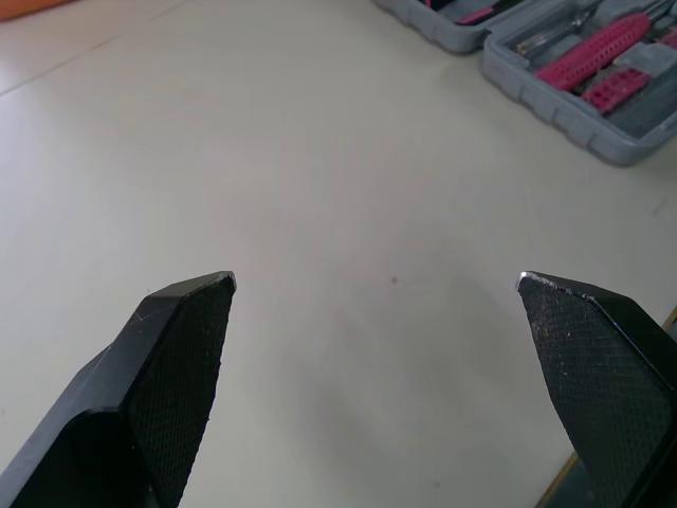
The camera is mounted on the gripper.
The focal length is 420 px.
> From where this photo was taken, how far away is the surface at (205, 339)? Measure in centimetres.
8.1
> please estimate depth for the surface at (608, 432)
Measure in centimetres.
6.7
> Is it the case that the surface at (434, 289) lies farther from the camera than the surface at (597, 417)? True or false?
true
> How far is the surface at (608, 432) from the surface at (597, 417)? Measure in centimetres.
0.3
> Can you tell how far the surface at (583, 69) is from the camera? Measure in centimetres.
24.6
